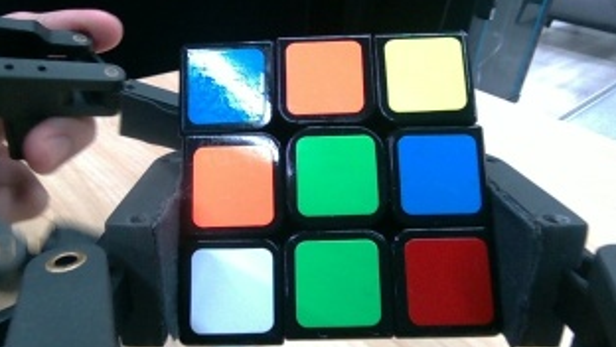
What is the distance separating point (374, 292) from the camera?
8.4 centimetres

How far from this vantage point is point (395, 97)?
0.289 feet

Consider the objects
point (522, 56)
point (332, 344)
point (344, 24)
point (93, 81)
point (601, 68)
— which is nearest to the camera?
point (93, 81)

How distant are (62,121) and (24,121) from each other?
13 millimetres

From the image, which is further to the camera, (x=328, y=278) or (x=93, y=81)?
(x=93, y=81)

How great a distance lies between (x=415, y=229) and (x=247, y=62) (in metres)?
0.048

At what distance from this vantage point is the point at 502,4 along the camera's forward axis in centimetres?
154.3

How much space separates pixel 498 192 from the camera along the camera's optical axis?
84 millimetres

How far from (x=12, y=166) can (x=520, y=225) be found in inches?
7.50

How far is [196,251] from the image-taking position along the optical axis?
0.084 meters

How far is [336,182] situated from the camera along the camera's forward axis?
0.086 m

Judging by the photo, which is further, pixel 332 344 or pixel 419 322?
pixel 332 344

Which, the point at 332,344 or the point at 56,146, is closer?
the point at 56,146

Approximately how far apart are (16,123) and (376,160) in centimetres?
14.3

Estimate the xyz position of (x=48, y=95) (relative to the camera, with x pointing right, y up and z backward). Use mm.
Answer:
(-96, 29, -152)

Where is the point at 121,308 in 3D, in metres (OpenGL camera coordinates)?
(-0.031, -0.022, -0.070)

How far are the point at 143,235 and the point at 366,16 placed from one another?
58.77 inches

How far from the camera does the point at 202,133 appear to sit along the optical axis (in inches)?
3.44

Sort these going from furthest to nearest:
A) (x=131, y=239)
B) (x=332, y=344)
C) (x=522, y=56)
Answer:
(x=522, y=56), (x=332, y=344), (x=131, y=239)

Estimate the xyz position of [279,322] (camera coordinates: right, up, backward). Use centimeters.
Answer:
(-0.6, -2.9, -8.4)

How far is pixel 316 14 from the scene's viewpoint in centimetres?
145.4

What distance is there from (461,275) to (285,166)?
40 millimetres

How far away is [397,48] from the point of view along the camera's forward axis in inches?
3.51
